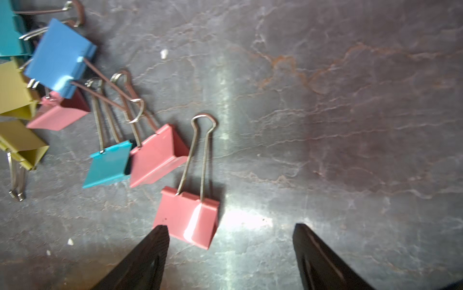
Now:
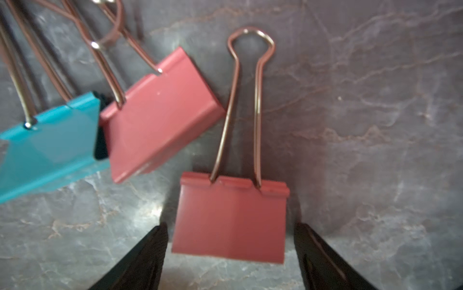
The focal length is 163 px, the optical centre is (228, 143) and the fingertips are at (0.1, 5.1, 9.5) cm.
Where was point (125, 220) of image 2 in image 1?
[138, 208]
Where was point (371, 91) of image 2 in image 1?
[278, 153]
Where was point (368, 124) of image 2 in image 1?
[278, 174]
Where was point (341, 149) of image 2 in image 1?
[261, 187]
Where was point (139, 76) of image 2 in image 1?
[151, 132]
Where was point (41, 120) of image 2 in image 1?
[106, 150]
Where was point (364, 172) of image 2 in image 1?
[278, 205]
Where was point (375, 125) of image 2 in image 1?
[283, 175]
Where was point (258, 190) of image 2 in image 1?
[200, 203]
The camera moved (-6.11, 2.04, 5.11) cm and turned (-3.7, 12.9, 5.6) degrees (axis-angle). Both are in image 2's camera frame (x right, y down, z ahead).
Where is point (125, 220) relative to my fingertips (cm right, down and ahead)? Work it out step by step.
In image 1: (138, 208)
Lens distortion: small
Without the rotation = (138, 208) rotated by (3.7, -12.9, -5.6) degrees = (94, 217)
Disparity in x = 94 - 125 = -31 px
Pixels from centre = 94 - 228 = -134 px
Depth = (focal length * move right - pixels from centre * move ahead) / disparity = (163 * (-6.11) - (-134) * 5.11) / (-31) = (-995.93 - (-684.74)) / (-31) = -311.19 / (-31) = 10.0 cm
Right of the camera ≈ -6.4 cm
Down from the camera ≈ 4.5 cm
Offset = (right, down, depth) - fingertips = (-6.4, 4.5, 10.0) - (0.1, 5.1, 9.5) = (-6.5, -0.6, 0.5) cm
Between the fingers? no
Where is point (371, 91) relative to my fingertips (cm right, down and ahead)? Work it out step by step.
In image 1: (278, 153)
Lens distortion: small
Without the rotation = (278, 153) rotated by (3.7, -12.9, -5.6) degrees = (240, 139)
Disparity in x = 240 - 371 = -131 px
Pixels from centre = 240 - 228 = 12 px
Depth = (focal length * move right - pixels from centre * move ahead) / disparity = (163 * (-6.11) - 12 * 5.11) / (-131) = (-995.93 - 61.32) / (-131) = -1057.25 / (-131) = 8.1 cm
Right of the camera ≈ 7.1 cm
Down from the camera ≈ -2.4 cm
Offset = (right, down, depth) - fingertips = (7.1, -2.4, 8.1) - (0.1, 5.1, 9.5) = (7.0, -7.5, -1.4) cm
Between the fingers? no
